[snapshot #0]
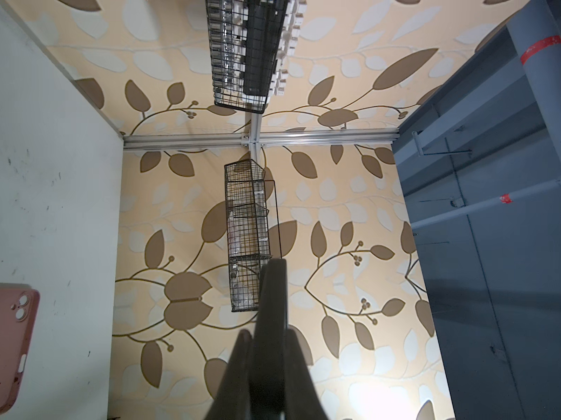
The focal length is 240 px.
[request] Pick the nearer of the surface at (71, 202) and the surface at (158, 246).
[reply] surface at (71, 202)
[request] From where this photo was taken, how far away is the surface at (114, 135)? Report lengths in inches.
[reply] 25.0
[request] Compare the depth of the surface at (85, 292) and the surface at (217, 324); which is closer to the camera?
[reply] surface at (85, 292)
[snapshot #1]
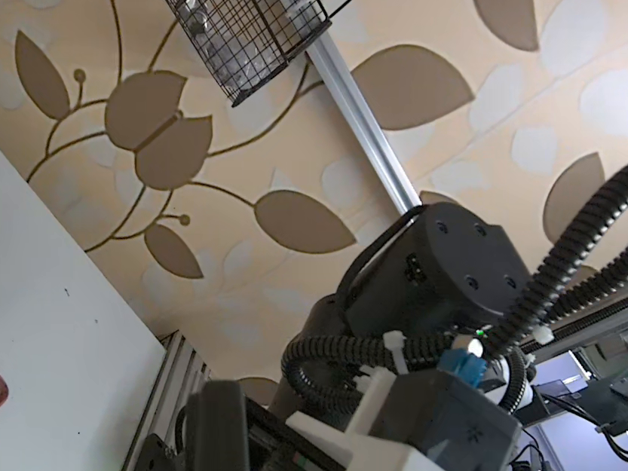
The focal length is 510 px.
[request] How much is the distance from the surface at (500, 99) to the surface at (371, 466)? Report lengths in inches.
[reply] 24.2
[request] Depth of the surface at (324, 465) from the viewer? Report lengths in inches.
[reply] 8.2
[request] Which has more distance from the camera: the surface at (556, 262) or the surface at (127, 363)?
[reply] surface at (127, 363)
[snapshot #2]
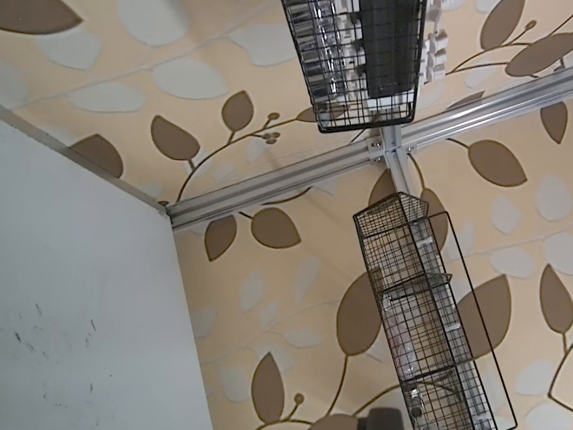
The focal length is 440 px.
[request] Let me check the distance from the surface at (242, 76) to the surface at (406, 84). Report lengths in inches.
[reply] 11.3
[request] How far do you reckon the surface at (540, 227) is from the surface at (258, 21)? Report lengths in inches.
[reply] 21.1
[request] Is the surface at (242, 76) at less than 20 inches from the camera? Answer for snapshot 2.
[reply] no
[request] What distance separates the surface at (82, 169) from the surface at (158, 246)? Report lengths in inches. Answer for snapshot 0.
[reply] 11.3
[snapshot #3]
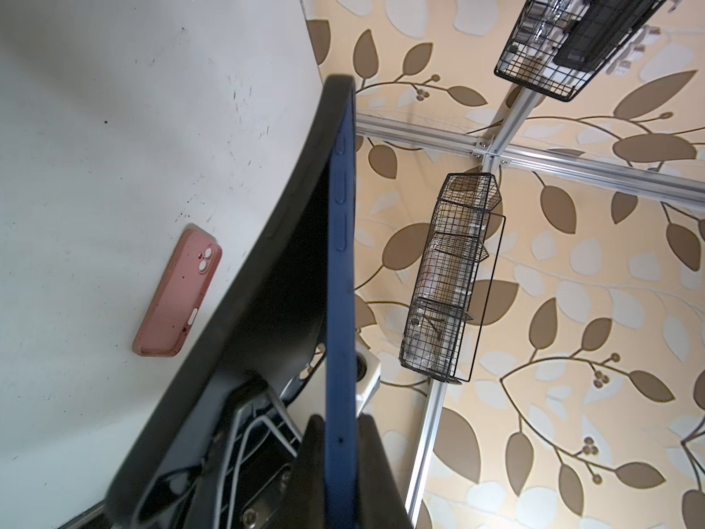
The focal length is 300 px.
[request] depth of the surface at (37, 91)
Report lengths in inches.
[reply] 7.5
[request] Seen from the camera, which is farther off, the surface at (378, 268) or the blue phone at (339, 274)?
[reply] surface at (378, 268)
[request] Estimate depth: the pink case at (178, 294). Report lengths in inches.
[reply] 14.4
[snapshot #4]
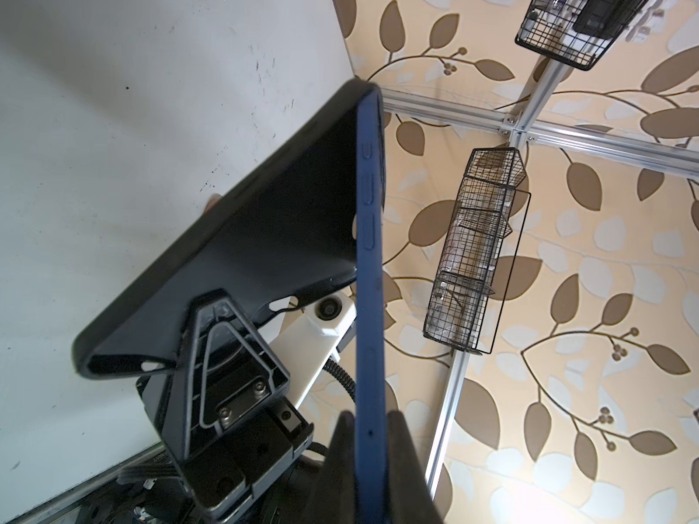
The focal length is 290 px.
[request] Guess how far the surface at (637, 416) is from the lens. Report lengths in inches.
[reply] 21.9
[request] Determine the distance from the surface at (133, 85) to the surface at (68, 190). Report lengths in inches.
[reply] 3.9
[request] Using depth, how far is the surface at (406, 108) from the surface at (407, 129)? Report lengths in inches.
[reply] 1.9
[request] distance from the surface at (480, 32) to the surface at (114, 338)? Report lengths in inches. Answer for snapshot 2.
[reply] 24.2
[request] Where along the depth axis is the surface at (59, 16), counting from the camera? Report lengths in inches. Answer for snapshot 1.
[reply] 25.3
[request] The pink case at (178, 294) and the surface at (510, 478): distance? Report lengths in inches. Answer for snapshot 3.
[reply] 27.6
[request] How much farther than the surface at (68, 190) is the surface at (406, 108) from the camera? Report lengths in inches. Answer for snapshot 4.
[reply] 19.5
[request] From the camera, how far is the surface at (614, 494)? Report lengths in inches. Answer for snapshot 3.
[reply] 23.3
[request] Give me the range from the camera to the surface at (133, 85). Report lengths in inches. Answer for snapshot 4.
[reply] 10.6
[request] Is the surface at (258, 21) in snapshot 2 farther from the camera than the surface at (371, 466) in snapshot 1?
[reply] yes
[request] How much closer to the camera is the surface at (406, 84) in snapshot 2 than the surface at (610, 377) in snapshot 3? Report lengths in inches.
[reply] 10.4
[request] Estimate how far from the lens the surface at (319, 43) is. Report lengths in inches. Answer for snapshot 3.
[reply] 23.1
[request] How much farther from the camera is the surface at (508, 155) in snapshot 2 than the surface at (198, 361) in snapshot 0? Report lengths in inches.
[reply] 3.9
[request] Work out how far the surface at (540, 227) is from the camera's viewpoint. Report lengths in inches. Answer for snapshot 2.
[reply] 27.2
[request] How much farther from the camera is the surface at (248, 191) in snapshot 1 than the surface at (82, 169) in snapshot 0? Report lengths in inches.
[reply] 9.4
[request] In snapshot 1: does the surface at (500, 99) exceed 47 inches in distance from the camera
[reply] no
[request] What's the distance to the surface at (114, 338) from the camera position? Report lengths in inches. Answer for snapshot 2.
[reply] 22.0
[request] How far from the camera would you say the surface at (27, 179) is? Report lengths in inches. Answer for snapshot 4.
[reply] 8.9
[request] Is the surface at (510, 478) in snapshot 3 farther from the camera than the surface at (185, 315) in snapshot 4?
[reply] yes
